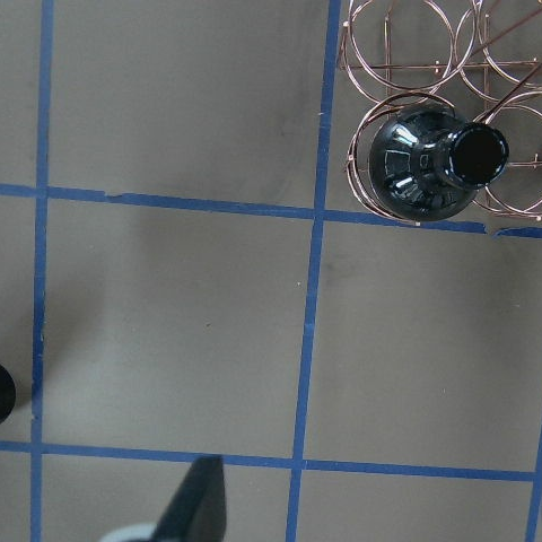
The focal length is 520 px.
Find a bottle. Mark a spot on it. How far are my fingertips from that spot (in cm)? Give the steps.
Where the fingertips would meet: pixel (381, 463), depth ≈ 16.0 cm
Bottle: pixel (427, 141), depth ≈ 28.2 cm
Forward = object depth - fingertip depth = 28.2 - 16.0 = 12.2 cm
Right of the fingertips ≈ 3.3 cm
Down from the fingertips ≈ -12.8 cm
Distance = √(forward² + right² + down²) = √(12.2² + 3.3² + (-12.8)²) = 18.0 cm
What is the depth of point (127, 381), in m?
0.483
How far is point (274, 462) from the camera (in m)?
0.499
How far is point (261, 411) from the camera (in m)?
0.492
